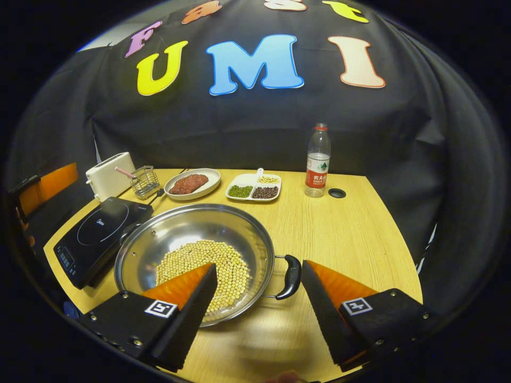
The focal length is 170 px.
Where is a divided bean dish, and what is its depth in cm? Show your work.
Pixel: (254, 186)
Opposite edges: (231, 182), (281, 186)
Size in the image = sqrt((281 - 231)**2 + (186 - 182)**2) = 50 px
True size ~ 16.2 cm
Distance = focal length * true size / size in the image = 170 * 16.2 / 50 = 55.1 cm
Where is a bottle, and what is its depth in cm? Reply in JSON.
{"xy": [320, 144], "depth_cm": 39.0}
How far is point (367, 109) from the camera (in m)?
0.410
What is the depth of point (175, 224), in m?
0.335
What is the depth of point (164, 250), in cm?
29.4
